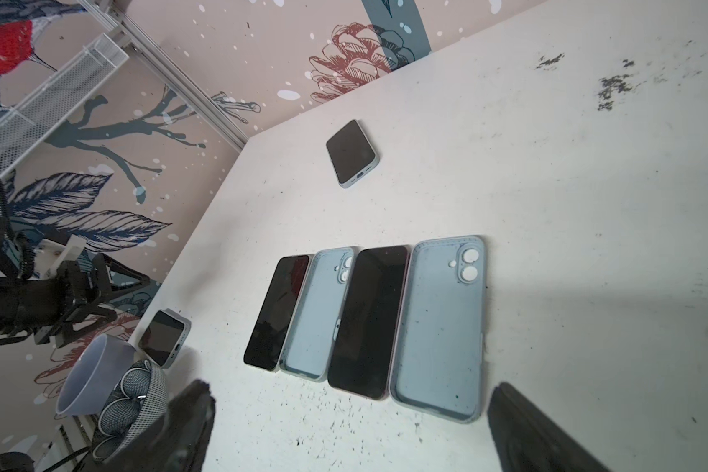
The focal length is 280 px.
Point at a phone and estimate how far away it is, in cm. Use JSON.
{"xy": [368, 321], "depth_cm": 29.6}
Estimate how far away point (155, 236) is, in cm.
73.4
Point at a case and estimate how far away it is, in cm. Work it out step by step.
Location: (435, 378)
Opposite edges: (398, 327), (483, 329)
Span in pixels = √((483 - 398)² + (329 - 327)²) = 85 px
Real span ≈ 7.7 cm
Depth = focal length · real span / span in pixels = 280 · 7.7 / 85 = 25.4 cm
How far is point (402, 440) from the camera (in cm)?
22.9
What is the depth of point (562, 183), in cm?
26.3
